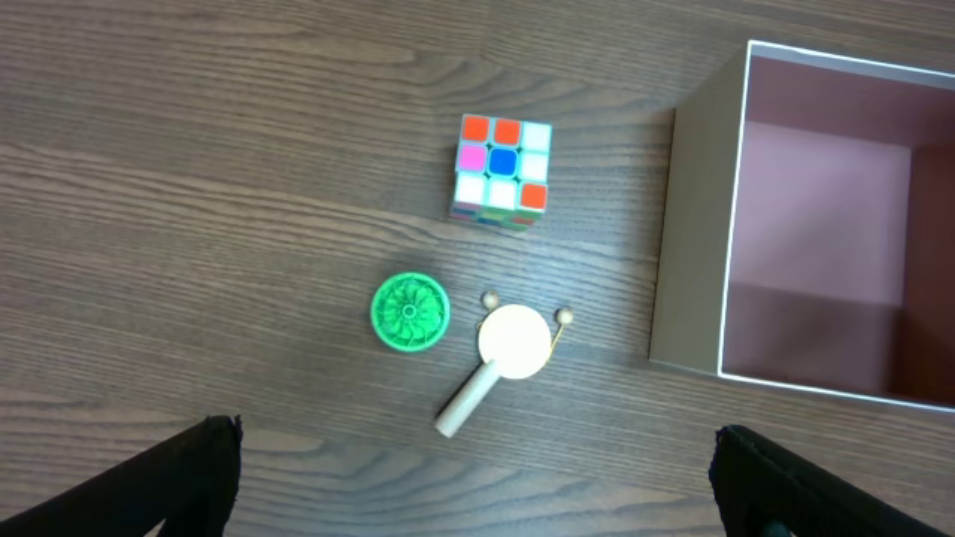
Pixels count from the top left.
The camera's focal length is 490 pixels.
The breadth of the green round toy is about 51 mm.
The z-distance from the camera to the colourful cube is 293 mm.
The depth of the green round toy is 316 mm.
